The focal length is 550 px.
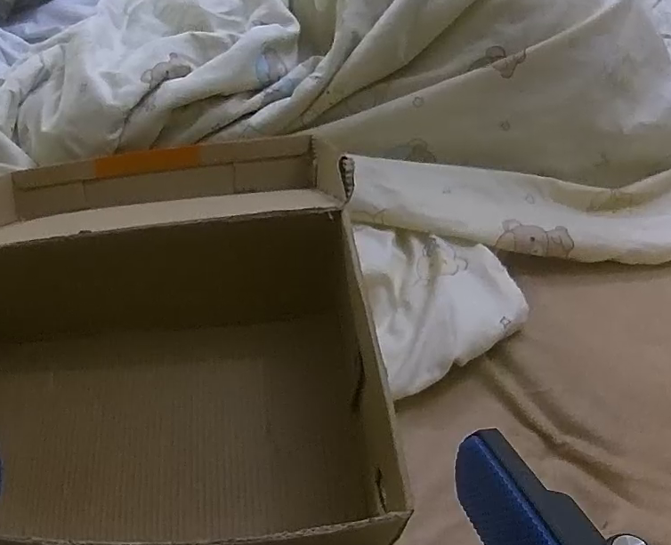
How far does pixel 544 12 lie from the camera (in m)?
0.457

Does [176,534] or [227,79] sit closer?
[176,534]

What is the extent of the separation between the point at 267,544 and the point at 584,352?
0.277 m

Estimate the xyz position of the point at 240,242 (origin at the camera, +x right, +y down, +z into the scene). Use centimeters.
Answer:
(-5.6, -1.8, 32.2)

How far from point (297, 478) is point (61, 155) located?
1.214ft

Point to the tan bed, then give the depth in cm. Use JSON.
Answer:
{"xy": [636, 506], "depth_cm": 27.1}

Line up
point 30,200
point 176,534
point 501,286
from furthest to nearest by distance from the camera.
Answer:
point 30,200 > point 501,286 > point 176,534

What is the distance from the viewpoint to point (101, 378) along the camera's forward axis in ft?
1.150

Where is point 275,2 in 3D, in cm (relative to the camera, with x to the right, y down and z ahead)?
(-6.0, -31.8, 58.5)

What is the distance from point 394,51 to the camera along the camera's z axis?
49.6 centimetres

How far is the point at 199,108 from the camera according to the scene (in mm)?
499

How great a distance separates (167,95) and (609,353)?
17.21 inches

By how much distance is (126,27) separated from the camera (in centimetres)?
54.9

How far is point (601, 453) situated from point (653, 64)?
0.415 meters

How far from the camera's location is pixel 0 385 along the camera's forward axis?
1.114ft

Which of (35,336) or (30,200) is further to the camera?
(30,200)

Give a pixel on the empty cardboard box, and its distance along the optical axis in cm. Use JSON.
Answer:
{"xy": [149, 373], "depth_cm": 35.6}

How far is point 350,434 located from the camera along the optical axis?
1.081 ft

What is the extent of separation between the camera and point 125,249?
31.0 cm
